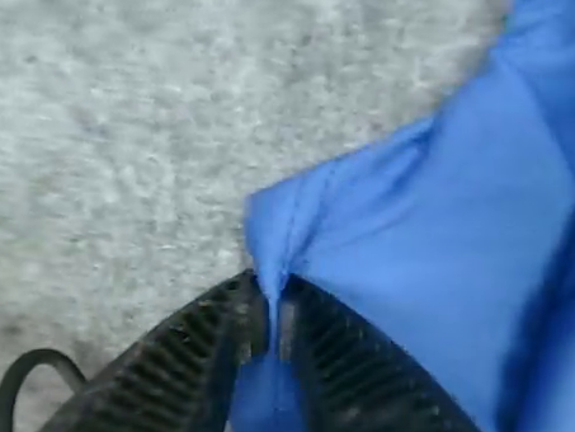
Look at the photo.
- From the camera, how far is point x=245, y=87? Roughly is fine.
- 103 millimeters
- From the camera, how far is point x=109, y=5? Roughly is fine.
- 97 millimeters
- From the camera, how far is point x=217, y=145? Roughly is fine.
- 109 millimeters
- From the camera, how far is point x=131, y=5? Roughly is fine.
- 97 millimeters
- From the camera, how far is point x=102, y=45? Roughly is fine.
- 100 millimeters
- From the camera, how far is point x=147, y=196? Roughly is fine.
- 114 millimeters
